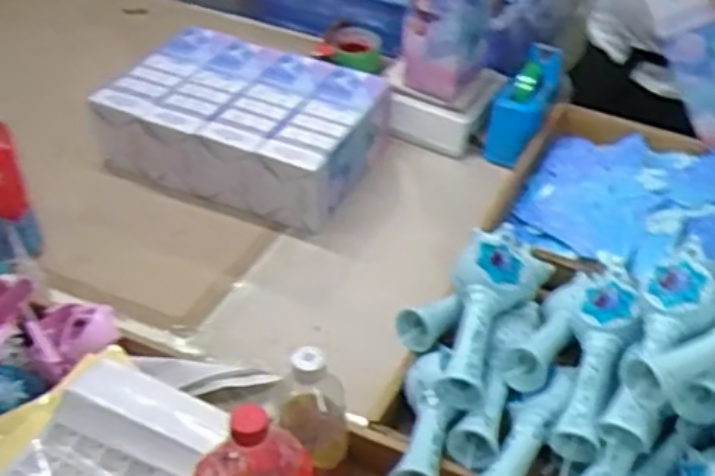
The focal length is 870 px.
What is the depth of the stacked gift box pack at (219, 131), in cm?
123.5
